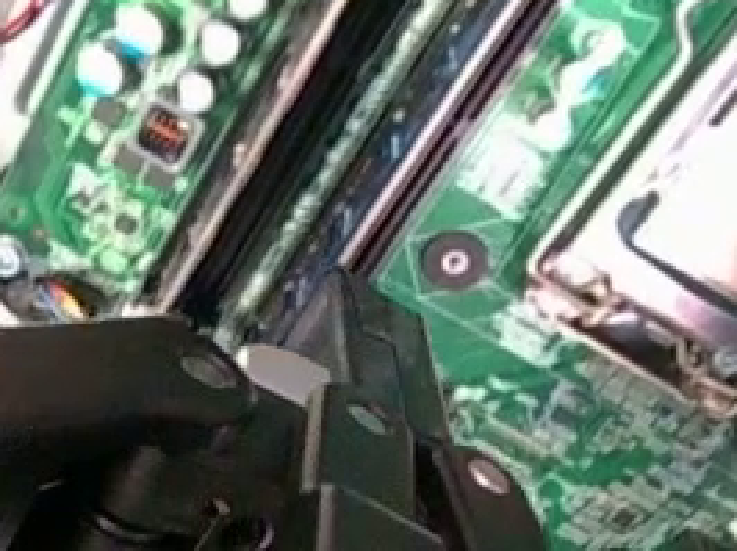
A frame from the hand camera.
I'm trying to figure out if the point at column 311, row 372 or the point at column 234, row 463 is closer to the camera. Which?
The point at column 234, row 463.

Please report the distance between the lens and the point at column 270, row 405.
~130 millimetres.

Give me the range from the camera to the point at column 128, row 377.
~110 millimetres.

Does the point at column 641, row 112 or the point at column 26, row 391 sit farther from the camera?
The point at column 641, row 112.

